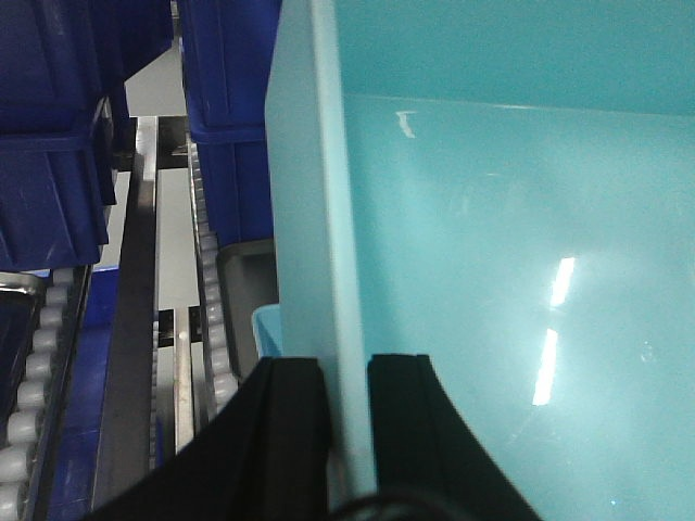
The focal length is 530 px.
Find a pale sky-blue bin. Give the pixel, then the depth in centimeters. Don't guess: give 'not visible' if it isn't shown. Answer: (510,240), 22.5 cm
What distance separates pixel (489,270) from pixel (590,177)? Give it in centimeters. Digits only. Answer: 7.1
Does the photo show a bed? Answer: no
